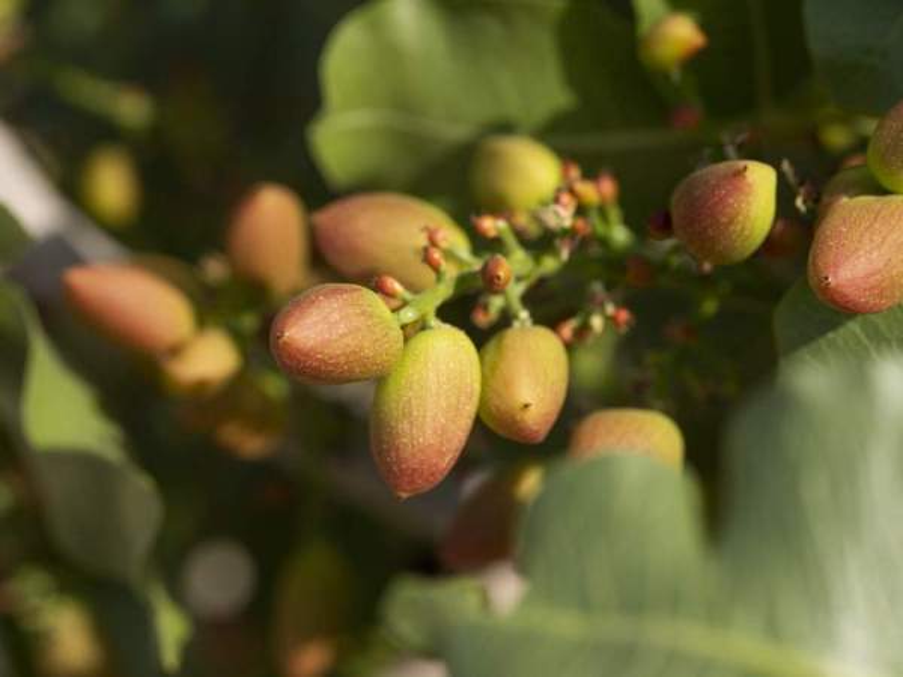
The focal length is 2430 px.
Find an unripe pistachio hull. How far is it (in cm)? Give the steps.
Location: (425, 409)
Edge pixels: (398, 494), (452, 327)
Span in the image = sqrt((452 - 398)**2 + (494 - 327)**2) = 176 px
Actual span ~ 2.2 cm
Distance from the camera = focal length * actual span / span in the image = 2430 * 2.2 / 176 = 30.4 cm
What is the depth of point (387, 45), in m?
0.379
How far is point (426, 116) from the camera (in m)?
0.384
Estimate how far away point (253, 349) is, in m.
0.393
